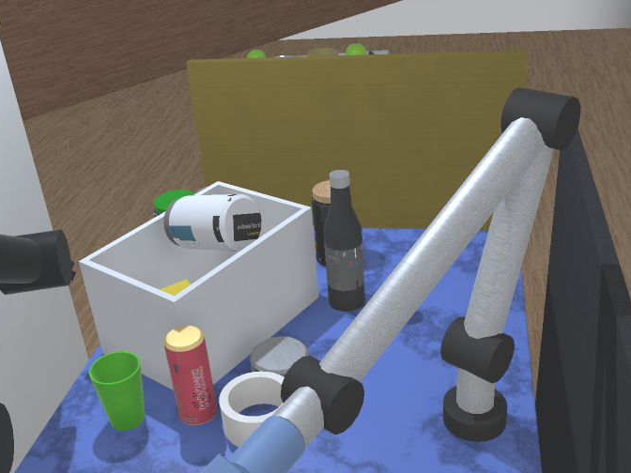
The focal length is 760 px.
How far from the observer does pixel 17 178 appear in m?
1.472

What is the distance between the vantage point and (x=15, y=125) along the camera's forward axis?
4.793 ft

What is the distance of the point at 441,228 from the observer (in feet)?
2.707

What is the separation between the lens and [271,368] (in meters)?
1.058

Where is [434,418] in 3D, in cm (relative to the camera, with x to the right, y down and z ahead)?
(15.6, 23.9, 100.3)

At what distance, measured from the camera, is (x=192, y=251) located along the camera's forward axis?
126.6 centimetres

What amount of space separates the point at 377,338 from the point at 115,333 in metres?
0.484

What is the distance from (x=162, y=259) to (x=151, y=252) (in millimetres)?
30

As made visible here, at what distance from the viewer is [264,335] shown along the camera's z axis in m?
1.162

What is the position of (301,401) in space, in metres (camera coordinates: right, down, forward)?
(-0.014, 0.166, 0.763)

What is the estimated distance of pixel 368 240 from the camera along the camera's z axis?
4.640 ft

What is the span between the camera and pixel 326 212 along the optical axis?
127.9 centimetres

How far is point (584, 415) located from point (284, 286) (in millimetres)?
461

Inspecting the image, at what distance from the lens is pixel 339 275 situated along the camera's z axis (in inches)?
46.89

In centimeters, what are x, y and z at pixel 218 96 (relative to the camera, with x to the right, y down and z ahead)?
(-20.6, -29.7, 159.1)

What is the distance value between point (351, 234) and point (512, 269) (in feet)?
1.050

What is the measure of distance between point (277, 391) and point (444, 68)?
767mm

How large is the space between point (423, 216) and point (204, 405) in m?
0.799
